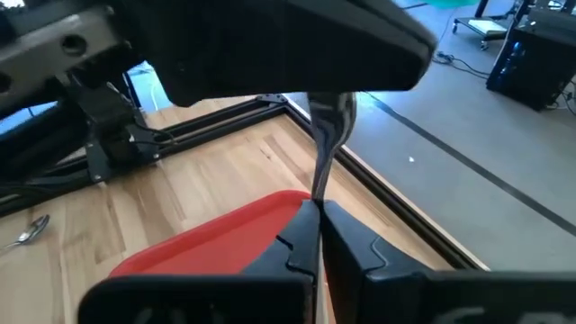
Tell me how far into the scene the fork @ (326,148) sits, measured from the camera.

0.11 meters

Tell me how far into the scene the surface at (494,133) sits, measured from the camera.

2.10 meters

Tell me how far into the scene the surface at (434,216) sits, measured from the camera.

1.57 meters

